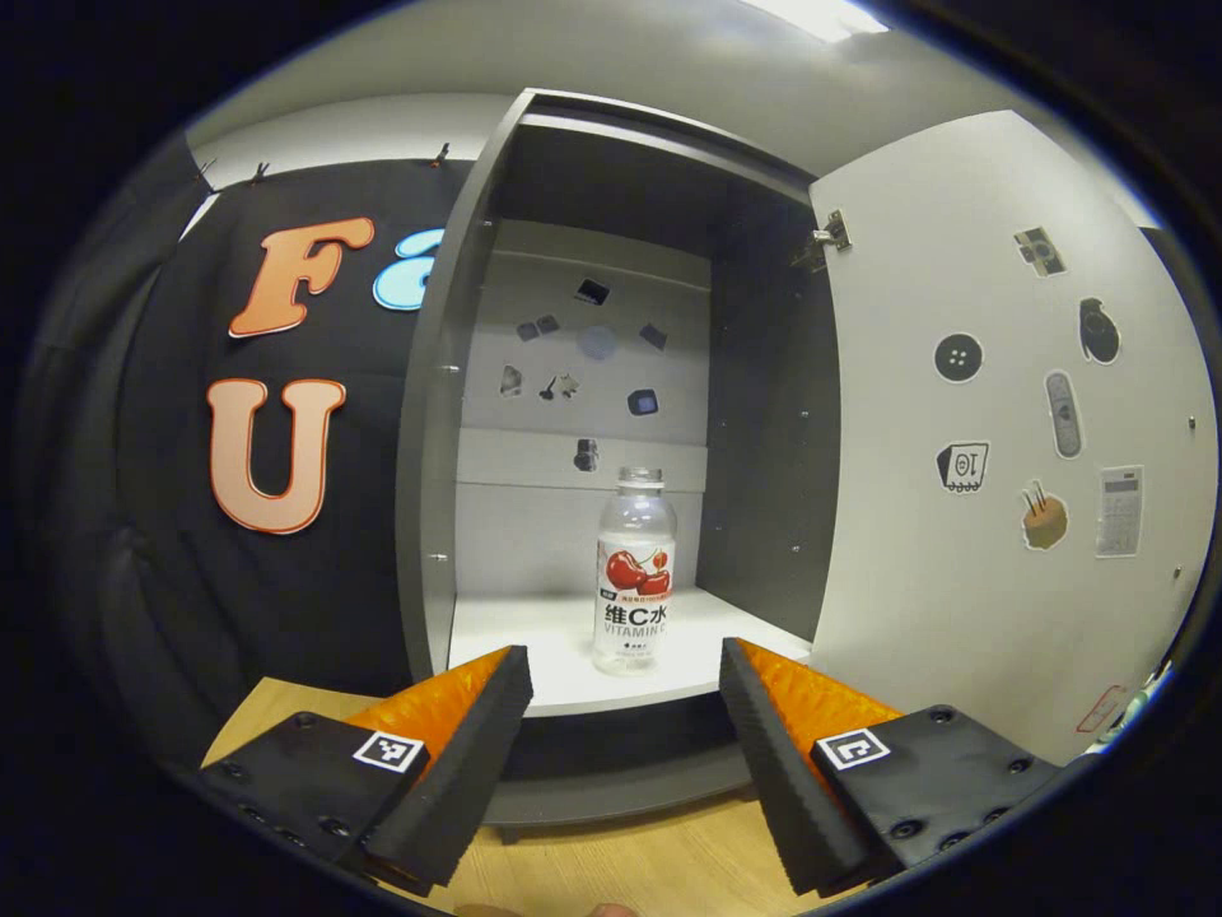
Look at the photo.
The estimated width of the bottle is 25 millimeters.
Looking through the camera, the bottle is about 131 millimeters away.
